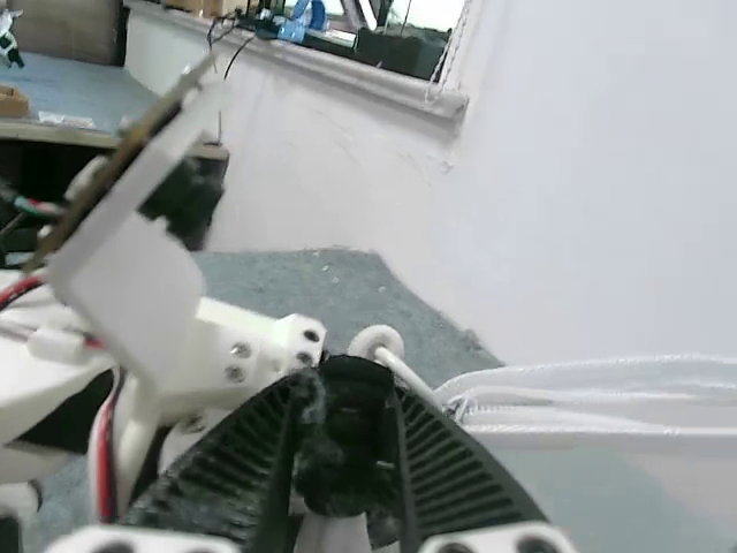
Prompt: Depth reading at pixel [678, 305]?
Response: 0.482 metres

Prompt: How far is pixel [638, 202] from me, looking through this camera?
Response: 0.510 metres

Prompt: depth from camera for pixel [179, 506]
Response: 0.081 metres

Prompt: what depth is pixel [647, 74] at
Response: 0.503 metres

